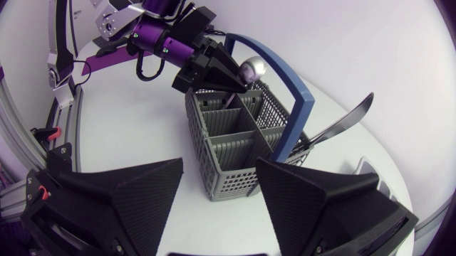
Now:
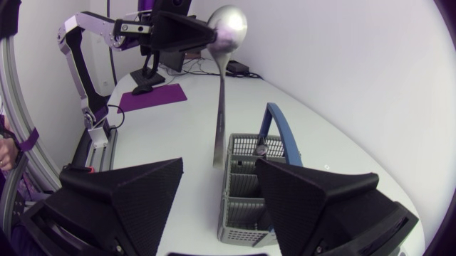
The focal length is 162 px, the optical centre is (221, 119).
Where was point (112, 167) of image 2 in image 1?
[80, 125]
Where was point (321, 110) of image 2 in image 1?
[289, 64]
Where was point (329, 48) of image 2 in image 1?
[298, 7]
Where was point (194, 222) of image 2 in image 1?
hidden
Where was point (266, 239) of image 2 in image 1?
hidden
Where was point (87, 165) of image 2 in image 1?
[54, 125]
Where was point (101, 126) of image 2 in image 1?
[66, 84]
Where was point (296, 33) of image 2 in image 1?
out of view
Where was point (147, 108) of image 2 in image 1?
[112, 66]
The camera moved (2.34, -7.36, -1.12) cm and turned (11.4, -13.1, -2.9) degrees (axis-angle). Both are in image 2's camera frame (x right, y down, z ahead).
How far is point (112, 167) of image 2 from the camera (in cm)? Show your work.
Match in image 1: (80, 125)
Lens distortion: too large to triangulate
Depth by eye ≈ 38.3 cm
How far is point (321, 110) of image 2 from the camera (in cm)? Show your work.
Match in image 1: (289, 64)
Lens distortion: too large to triangulate
Depth by eye ≈ 69.5 cm
